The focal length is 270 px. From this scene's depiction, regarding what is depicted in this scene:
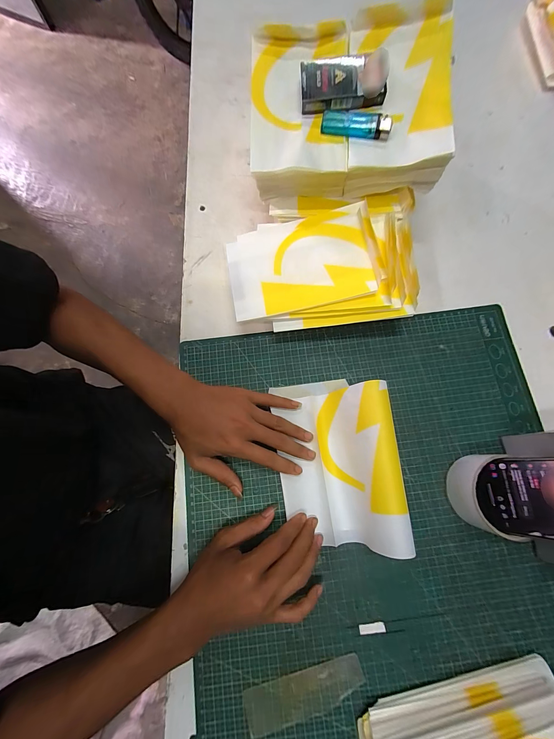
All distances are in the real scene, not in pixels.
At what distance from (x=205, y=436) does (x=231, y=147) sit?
1.584 feet

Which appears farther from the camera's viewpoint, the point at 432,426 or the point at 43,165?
the point at 43,165

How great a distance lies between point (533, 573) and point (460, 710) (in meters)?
0.160

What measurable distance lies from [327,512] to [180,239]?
4.185ft

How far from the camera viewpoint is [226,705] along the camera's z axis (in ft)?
0.839

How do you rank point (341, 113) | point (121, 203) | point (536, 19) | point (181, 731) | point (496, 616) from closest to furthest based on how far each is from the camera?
point (181, 731), point (496, 616), point (341, 113), point (536, 19), point (121, 203)

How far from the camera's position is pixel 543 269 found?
42.3 cm

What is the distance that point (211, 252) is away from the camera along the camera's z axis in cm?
42.1

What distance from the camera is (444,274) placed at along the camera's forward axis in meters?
0.403

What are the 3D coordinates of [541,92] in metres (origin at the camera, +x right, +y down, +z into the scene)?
(0.474, -0.493, 0.532)

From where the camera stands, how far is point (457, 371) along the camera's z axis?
1.209 ft

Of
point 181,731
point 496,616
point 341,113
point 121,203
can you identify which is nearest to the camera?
point 181,731

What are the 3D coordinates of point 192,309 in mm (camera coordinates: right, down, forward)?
(-123, -83, 400)

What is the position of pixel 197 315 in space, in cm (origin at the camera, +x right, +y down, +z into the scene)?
(-11.6, -7.4, 39.8)

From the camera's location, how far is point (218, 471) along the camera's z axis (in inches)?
12.04

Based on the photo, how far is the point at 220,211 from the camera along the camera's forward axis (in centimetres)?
45.0

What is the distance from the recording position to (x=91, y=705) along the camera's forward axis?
0.701 ft

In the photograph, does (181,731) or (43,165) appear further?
(43,165)

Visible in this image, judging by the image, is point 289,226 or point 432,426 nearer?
point 432,426

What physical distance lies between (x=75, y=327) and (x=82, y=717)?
0.374 meters

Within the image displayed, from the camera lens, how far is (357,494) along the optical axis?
11.73 inches

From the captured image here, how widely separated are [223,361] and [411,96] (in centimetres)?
38.2

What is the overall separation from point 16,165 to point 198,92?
1610 mm
